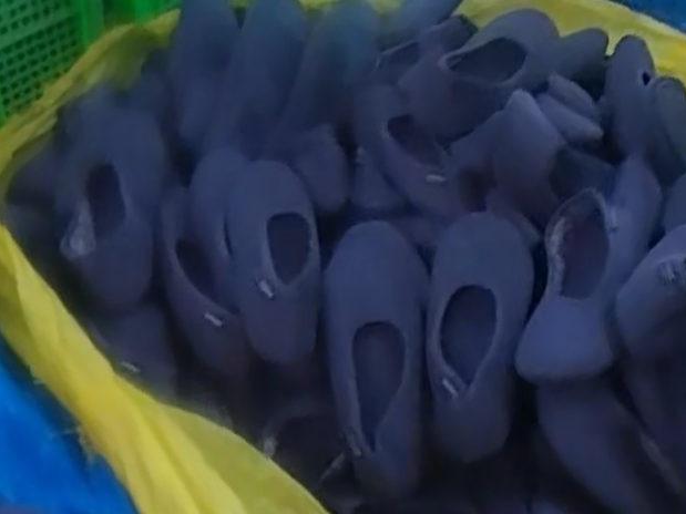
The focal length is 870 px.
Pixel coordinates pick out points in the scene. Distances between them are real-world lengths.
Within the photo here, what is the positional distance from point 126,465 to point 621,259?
526mm

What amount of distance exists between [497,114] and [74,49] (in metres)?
0.57

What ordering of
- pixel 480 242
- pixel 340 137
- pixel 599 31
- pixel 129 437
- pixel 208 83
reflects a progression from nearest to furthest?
1. pixel 129 437
2. pixel 480 242
3. pixel 340 137
4. pixel 208 83
5. pixel 599 31

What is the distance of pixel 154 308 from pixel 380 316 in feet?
0.81

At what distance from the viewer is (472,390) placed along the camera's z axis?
33.95 inches

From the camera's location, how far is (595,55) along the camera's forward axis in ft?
4.62

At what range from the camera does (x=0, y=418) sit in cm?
78.2

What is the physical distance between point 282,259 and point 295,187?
0.278ft

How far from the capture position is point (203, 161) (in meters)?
1.05

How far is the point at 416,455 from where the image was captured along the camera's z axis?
897 millimetres

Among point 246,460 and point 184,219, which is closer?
point 246,460

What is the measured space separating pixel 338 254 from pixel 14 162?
0.47 m

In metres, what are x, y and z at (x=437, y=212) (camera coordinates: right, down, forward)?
(0.112, -0.053, 1.039)

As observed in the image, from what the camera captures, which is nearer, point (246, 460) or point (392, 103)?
point (246, 460)

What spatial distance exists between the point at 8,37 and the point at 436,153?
55.1 cm

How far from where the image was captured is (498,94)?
1029mm

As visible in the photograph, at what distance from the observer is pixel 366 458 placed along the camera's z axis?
853 millimetres

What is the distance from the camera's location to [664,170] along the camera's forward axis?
1081 millimetres

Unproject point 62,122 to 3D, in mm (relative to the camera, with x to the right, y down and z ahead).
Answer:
(-385, -185, 1197)

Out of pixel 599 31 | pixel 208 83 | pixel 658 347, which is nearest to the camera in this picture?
pixel 658 347

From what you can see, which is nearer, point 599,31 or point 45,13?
point 45,13

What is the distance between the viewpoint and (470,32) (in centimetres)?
115.5

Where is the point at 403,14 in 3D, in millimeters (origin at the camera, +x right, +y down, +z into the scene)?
(88, -348, 1258)
